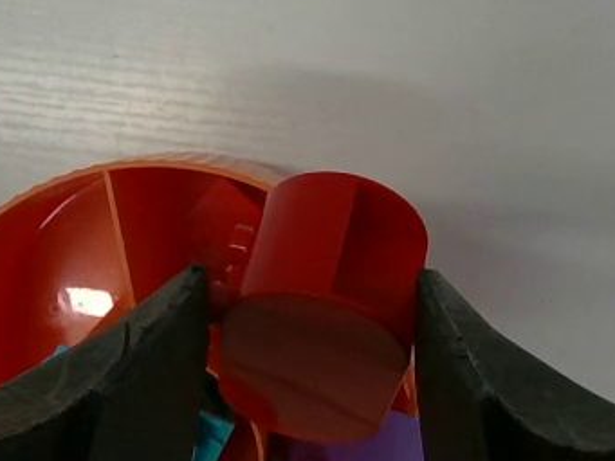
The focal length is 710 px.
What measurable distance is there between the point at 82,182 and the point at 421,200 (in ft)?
0.466

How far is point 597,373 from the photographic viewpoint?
29.9 cm

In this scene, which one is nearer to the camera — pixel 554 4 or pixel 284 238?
pixel 284 238

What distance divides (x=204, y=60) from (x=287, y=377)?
0.571 ft

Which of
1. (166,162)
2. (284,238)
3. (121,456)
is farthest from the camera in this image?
(166,162)

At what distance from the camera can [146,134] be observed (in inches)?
11.37

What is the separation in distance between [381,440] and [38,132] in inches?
7.36

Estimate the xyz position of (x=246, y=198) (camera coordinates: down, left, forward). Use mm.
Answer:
(-10, 19, 224)

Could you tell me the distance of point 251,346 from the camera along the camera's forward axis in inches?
5.59

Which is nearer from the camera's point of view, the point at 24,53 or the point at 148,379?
the point at 148,379

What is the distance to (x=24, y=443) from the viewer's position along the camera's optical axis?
0.065 metres

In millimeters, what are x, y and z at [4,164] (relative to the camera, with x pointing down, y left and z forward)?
(-27, 122, 290)

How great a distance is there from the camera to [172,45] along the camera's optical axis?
11.23 inches

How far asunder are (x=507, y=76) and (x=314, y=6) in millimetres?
84

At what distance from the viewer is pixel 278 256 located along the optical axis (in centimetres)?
13.5

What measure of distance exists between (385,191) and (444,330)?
4.4 centimetres

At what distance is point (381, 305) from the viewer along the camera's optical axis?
0.133m

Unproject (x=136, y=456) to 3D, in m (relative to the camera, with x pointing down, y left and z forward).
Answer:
(0.030, 0.023, 0.096)

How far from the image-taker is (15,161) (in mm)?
290

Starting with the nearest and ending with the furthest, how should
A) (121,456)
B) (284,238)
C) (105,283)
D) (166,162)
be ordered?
(121,456)
(284,238)
(166,162)
(105,283)

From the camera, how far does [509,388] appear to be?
8.5 cm

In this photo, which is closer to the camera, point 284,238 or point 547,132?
point 284,238

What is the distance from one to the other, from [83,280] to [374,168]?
0.122 metres
